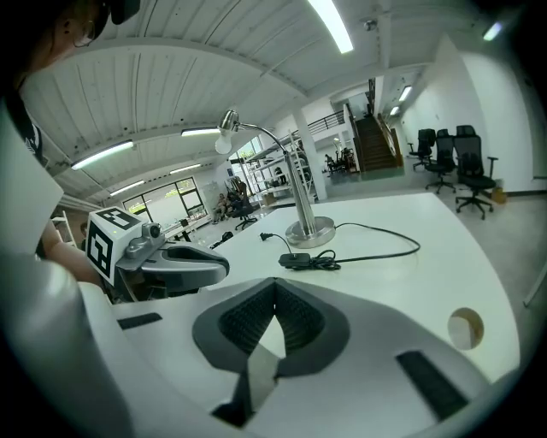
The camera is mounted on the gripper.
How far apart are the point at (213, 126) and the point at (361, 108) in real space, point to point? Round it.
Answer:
Straight line: 7.9 m.
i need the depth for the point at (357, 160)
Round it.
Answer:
The camera is 4.0 m from the point at (357, 160).
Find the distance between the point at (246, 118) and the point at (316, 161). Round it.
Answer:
It comes to 2.3 m.
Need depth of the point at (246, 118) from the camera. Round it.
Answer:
3.1 m or so.
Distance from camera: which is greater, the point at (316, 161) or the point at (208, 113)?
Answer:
The point at (316, 161) is more distant.
